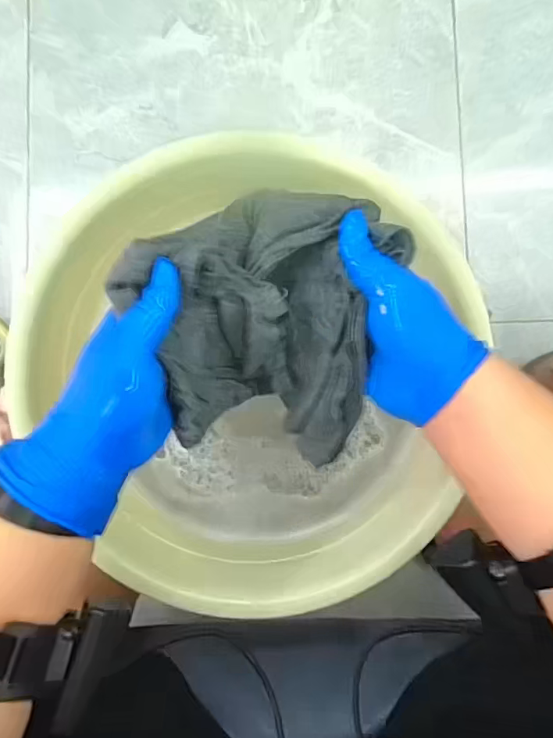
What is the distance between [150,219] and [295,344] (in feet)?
0.659

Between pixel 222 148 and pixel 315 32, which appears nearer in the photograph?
pixel 222 148

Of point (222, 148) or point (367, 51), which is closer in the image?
point (222, 148)

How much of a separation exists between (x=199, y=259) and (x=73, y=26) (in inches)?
37.26

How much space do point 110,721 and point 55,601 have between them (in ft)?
0.506

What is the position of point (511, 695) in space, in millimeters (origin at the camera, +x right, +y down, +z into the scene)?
(192, 266, 376)

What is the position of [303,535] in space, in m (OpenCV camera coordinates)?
(0.028, 0.173, 0.477)

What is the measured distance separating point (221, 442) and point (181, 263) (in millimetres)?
249

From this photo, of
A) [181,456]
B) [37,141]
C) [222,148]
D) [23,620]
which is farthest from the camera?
[37,141]

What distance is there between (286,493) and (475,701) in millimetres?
238

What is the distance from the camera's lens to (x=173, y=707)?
1.296 ft

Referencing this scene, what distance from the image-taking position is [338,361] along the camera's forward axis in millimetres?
343

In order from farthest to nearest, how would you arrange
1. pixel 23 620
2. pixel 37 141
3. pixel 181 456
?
pixel 37 141 → pixel 181 456 → pixel 23 620

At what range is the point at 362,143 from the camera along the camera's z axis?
0.912 metres

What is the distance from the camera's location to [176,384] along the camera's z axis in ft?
1.001

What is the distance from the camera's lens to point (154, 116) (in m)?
0.909

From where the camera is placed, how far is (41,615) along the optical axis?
27.3 cm

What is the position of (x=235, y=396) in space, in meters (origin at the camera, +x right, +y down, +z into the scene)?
(-0.035, 0.023, 0.389)

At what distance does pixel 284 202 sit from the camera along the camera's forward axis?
1.053 ft

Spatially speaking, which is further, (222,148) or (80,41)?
(80,41)

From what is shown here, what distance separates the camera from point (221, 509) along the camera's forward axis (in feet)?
1.622

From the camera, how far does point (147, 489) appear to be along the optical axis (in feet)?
1.611
